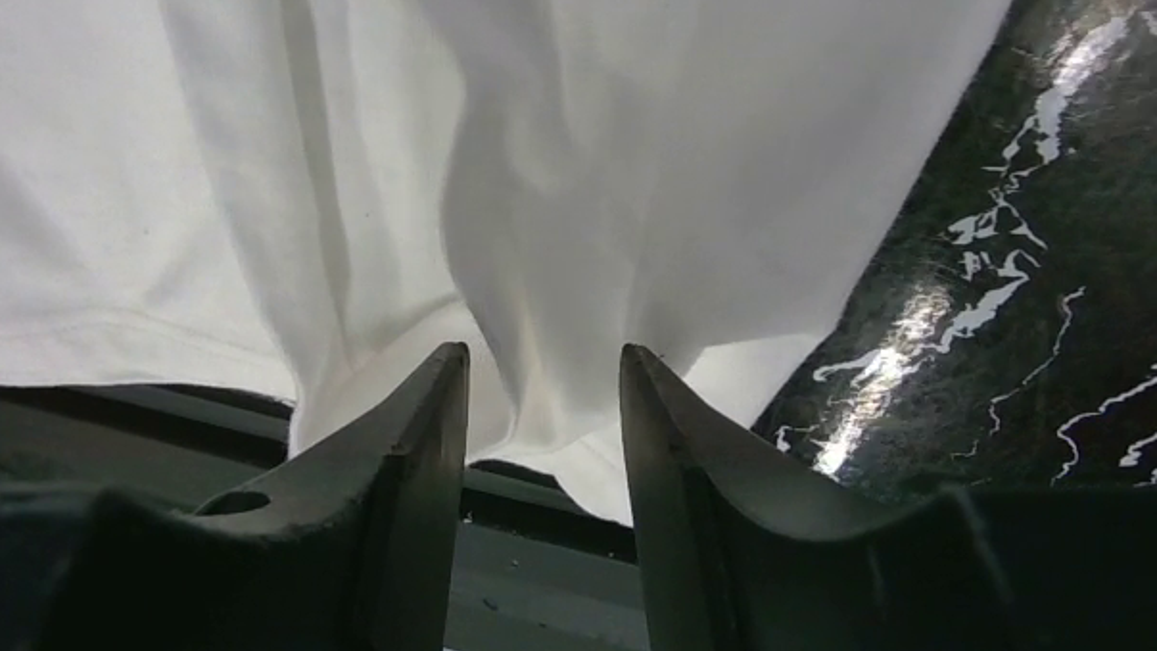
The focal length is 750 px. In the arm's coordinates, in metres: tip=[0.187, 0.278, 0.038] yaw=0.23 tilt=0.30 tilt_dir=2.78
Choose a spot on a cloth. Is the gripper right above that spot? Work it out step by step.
Cloth: at (319, 89)
Going straight down, the gripper lands at: (561, 307)
Offset right in the picture ~ -0.052 m
Offset up in the picture ~ 0.042 m
Picture right, in the arm's axes = (cos(yaw), sin(yaw)) = (cos(0.23), sin(0.23)) = (0.974, 0.228)
Picture up, in the arm's axes = (-sin(yaw), cos(yaw)) = (-0.228, 0.974)
Move = offset right * picture right + offset up * picture up = -0.052 * (0.974, 0.228) + 0.042 * (-0.228, 0.974) = (-0.060, 0.029) m
Goal = tip + move = (0.187, 0.278) + (-0.060, 0.029) = (0.127, 0.307) m
Length of the move = sqrt((-0.060)**2 + 0.029**2) = 0.067 m
Lined up (within 0.02 m)? 0.067 >= 0.02, so no
